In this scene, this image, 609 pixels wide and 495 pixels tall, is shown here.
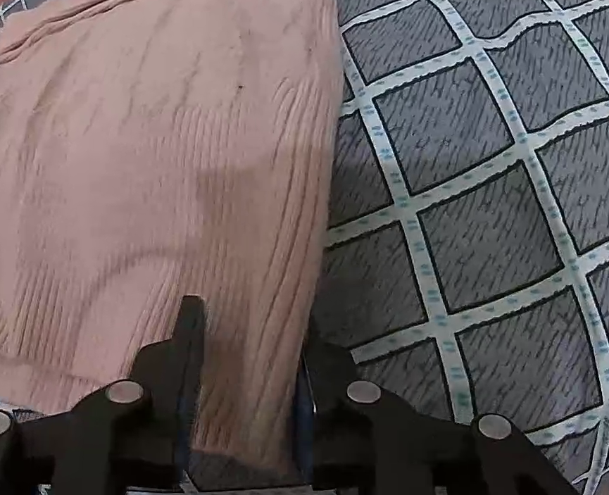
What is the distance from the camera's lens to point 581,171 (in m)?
0.104

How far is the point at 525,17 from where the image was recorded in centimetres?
12.2

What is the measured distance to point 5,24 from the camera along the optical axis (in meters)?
0.351

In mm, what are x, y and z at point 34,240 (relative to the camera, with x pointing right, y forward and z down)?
(-103, 144, -1)

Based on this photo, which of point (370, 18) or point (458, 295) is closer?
point (458, 295)

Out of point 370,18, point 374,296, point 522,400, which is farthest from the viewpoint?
point 370,18

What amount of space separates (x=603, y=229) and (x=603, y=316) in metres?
0.023

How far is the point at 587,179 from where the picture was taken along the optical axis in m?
0.103

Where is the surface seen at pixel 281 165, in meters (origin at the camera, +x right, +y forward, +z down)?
(-0.006, 0.115, -0.022)

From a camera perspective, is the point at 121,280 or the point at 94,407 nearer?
the point at 94,407

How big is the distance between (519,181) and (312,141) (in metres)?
0.061

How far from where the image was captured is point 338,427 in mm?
77

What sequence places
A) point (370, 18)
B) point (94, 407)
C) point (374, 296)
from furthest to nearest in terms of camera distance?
point (370, 18) → point (374, 296) → point (94, 407)

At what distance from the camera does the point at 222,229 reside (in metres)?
0.116

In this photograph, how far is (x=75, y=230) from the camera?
138 mm

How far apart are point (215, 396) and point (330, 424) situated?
0.112 feet

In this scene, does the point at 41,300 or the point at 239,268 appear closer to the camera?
the point at 239,268

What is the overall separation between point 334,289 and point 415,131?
0.171 ft

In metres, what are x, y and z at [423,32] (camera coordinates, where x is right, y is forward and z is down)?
(0.043, 0.133, -0.072)

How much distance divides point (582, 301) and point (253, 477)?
0.320 ft

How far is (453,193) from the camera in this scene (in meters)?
0.116

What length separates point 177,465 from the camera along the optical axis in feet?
0.219

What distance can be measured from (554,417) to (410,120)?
0.308 feet
